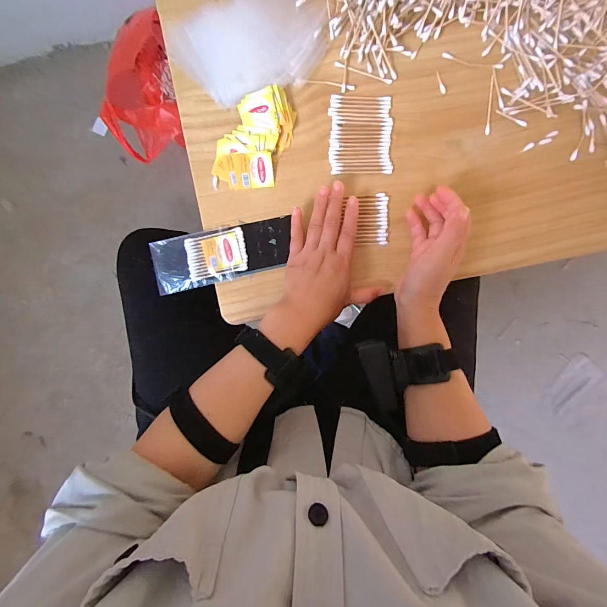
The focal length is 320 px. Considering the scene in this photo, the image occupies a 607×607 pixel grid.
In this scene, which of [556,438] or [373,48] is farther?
[556,438]

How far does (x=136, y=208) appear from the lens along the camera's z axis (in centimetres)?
92.2

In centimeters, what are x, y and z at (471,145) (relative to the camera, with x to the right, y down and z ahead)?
(20.1, -19.2, 36.8)

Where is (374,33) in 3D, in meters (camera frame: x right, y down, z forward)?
(0.081, -0.312, 0.342)

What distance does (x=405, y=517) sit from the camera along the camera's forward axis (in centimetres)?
22.1

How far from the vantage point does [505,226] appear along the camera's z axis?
1.264ft

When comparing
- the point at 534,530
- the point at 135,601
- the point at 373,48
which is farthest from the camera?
the point at 373,48

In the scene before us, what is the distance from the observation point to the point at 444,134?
37.0 cm

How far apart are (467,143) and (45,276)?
1.217 metres

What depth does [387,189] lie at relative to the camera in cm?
37.7

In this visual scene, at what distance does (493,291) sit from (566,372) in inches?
11.91

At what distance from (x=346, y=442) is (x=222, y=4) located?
52.0cm

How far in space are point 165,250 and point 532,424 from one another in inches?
42.60

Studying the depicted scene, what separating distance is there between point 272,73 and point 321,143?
99 millimetres

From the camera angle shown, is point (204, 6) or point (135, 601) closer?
point (135, 601)

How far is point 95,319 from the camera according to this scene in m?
1.097

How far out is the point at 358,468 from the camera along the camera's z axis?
0.265 metres

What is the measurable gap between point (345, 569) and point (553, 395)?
103.6cm

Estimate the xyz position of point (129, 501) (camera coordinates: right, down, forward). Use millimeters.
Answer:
(-116, 130, 228)

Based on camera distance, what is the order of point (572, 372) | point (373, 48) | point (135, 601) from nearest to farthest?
point (135, 601)
point (373, 48)
point (572, 372)

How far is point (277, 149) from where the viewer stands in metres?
0.374

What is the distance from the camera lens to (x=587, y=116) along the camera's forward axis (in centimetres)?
36.1

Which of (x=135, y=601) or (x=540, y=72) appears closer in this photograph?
(x=135, y=601)
